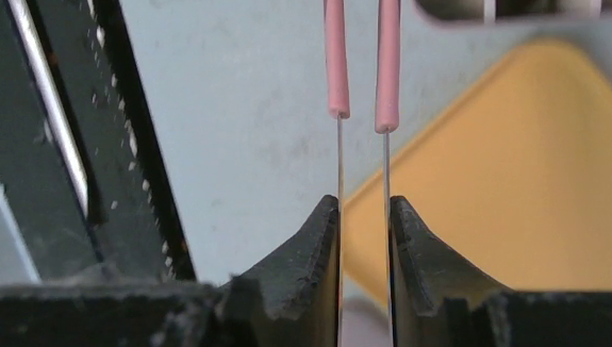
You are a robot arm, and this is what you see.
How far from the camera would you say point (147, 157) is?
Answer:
Approximately 359 millimeters.
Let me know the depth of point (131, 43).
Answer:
Approximately 329 millimeters.
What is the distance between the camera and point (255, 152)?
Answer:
Approximately 337 millimeters.
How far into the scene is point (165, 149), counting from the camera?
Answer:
Approximately 352 millimeters.
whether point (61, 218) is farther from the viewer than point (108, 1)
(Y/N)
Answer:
Y.
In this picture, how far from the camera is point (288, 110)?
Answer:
Approximately 319 millimeters.
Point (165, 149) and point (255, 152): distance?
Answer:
Approximately 68 millimeters.
